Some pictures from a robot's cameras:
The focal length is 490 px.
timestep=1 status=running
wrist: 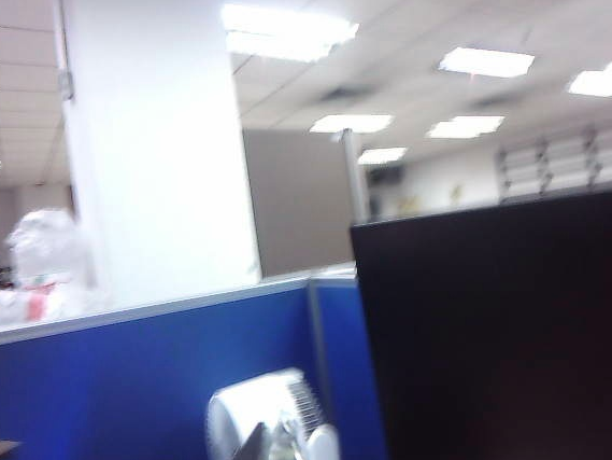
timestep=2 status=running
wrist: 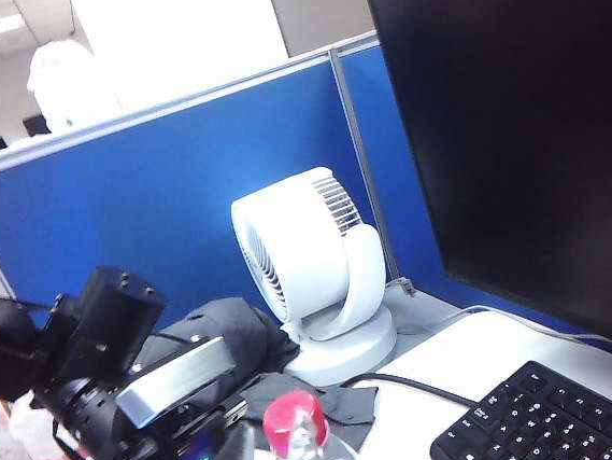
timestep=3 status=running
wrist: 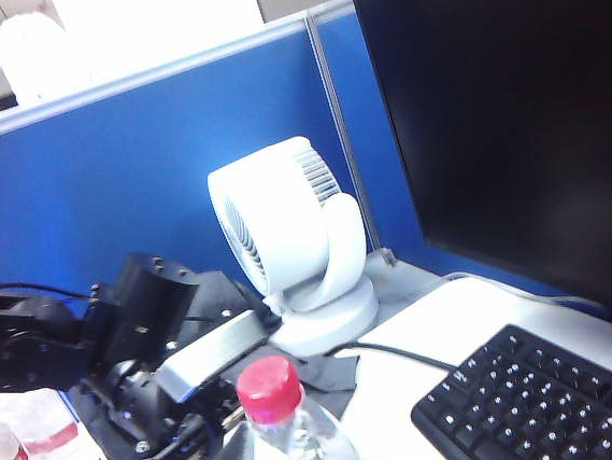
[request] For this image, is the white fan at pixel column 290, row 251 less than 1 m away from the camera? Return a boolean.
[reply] True
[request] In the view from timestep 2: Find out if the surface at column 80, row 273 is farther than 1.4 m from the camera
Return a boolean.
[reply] False
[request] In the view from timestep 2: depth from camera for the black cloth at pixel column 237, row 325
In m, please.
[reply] 0.65 m.
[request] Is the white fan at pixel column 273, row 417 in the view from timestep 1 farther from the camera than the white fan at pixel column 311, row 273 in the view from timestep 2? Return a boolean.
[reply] True
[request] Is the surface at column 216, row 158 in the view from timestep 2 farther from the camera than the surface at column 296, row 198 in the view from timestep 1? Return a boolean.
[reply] False
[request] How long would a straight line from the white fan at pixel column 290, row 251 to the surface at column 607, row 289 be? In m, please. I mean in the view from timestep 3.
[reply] 0.37 m.
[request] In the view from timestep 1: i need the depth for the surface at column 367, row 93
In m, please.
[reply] 4.38 m.
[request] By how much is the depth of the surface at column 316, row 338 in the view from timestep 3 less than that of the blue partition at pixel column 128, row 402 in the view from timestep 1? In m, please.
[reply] 0.17 m.
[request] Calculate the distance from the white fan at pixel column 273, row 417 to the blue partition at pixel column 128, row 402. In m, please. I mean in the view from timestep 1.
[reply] 0.27 m.
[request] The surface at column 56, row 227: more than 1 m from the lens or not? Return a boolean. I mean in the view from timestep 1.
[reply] True
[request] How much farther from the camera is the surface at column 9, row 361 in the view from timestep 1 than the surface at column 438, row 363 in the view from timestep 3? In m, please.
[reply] 0.21 m.
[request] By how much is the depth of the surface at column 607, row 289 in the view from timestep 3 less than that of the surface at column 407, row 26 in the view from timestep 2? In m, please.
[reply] 0.07 m.
